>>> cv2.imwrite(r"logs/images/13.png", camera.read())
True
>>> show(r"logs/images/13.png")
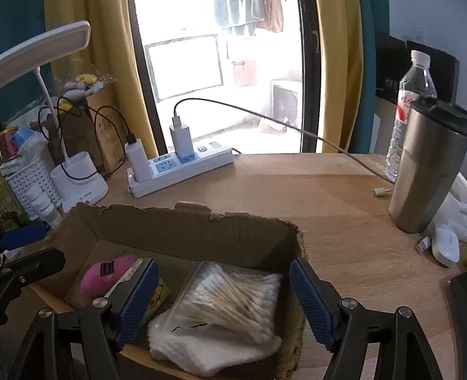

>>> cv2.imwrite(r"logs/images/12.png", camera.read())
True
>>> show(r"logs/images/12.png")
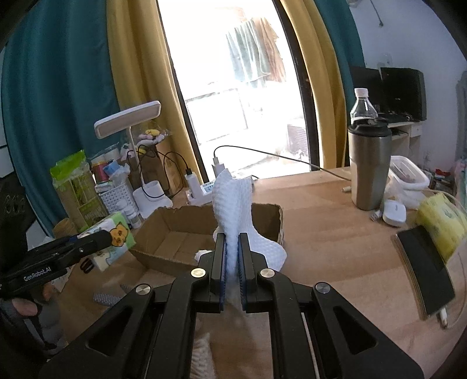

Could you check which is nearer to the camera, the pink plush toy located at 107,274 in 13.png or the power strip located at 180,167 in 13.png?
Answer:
The pink plush toy.
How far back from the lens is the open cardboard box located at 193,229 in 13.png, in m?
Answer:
0.193 m.
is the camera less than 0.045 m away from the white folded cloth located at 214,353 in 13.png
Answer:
No.
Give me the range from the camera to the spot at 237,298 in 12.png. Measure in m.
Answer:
0.110 m.
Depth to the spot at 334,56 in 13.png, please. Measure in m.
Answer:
0.631 m.
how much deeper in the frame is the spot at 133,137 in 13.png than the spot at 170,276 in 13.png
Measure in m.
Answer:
0.097 m.
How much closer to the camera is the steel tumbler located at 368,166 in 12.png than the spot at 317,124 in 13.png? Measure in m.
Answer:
0.879 m.
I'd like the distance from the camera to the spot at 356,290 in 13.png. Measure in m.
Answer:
0.172 m.
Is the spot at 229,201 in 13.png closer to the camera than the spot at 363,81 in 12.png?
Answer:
Yes.
